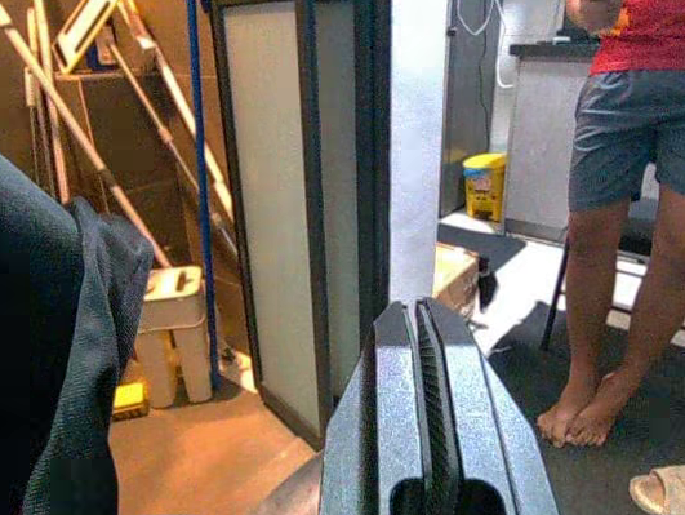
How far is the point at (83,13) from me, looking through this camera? It's about 124.8 centimetres away.
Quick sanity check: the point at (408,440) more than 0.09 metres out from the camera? Nope.
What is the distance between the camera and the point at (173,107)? Estimated at 133.4 centimetres.
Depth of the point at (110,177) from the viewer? It's about 126.8 centimetres away.
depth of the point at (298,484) The camera is 105.5 centimetres from the point at (298,484).
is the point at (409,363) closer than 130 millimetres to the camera Yep.
